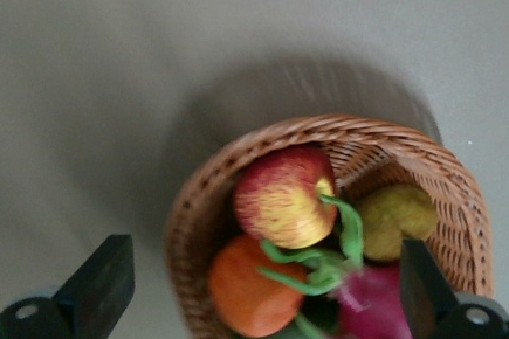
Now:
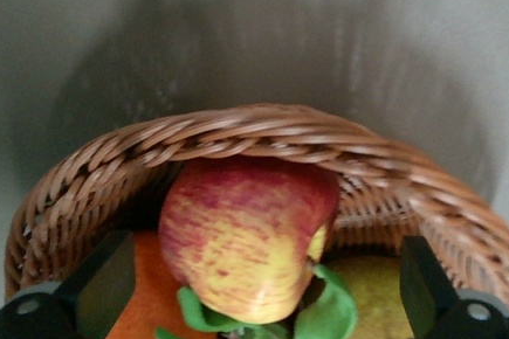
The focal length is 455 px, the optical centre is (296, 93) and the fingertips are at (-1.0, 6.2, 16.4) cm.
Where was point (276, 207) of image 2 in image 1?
[286, 175]
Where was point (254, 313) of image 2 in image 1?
[301, 235]
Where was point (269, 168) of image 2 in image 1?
[274, 158]
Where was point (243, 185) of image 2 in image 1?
[265, 172]
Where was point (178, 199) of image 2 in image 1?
[237, 196]
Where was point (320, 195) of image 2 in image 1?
[307, 159]
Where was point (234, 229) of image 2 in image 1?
[269, 195]
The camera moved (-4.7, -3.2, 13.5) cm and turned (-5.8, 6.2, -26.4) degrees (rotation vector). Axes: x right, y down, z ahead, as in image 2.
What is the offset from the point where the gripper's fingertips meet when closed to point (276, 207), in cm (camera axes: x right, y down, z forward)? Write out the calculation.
Match in image 1: (286, 175)
Lens distortion: small
Without the rotation = (286, 175) rotated by (5.8, -6.2, 26.4) degrees = (213, 106)
Shift in y = 106 - 207 = -101 px
Pixels from centre = 106 - 93 = 13 px
Depth = (focal length * move down - pixels from centre * move ahead) / shift = (455 * (-3.2) - 13 * 13.5) / (-101) = (-1456 - 175.5) / (-101) = -1631.5 / (-101) = 16.2 cm
Right of the camera = (x - centre x) * depth / focal length = (276 - 296) * 16.2 / 455 = -0.7 cm
Down from the camera = (y - centre y) * depth / focal length = (207 - 93) * 16.2 / 455 = 4.1 cm
From the fingertips = (right, down, depth) - fingertips = (-0.7, 4.1, 16.2) - (-1.0, 6.2, 16.4) = (0.3, -2.1, -0.2) cm
Between the fingers? no
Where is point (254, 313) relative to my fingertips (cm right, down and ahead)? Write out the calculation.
Match in image 1: (301, 235)
Lens distortion: small
Without the rotation = (301, 235) rotated by (5.8, -6.2, 26.4) degrees = (201, 165)
Shift in y = 165 - 313 = -148 px
Pixels from centre = 165 - 93 = 72 px
Depth = (focal length * move down - pixels from centre * move ahead) / shift = (455 * (-3.2) - 72 * 13.5) / (-148) = (-1456 - 972) / (-148) = -2428 / (-148) = 16.4 cm
Right of the camera = (x - centre x) * depth / focal length = (254 - 296) * 16.4 / 455 = -1.5 cm
Down from the camera = (y - centre y) * depth / focal length = (313 - 93) * 16.4 / 455 = 7.9 cm
From the fingertips = (right, down, depth) - fingertips = (-1.5, 7.9, 16.4) - (-1.0, 6.2, 16.4) = (-0.5, 1.7, 0.0) cm
Between the fingers? maybe
